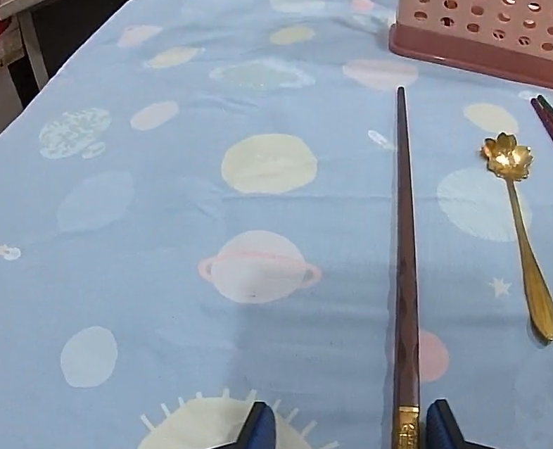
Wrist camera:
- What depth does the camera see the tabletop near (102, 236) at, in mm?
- 184 mm.
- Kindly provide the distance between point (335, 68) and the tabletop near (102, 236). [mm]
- 181 mm.
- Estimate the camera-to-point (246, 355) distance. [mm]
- 138 mm.
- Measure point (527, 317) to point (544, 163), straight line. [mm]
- 109 mm.
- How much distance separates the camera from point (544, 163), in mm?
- 204 mm.
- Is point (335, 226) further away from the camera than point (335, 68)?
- No.
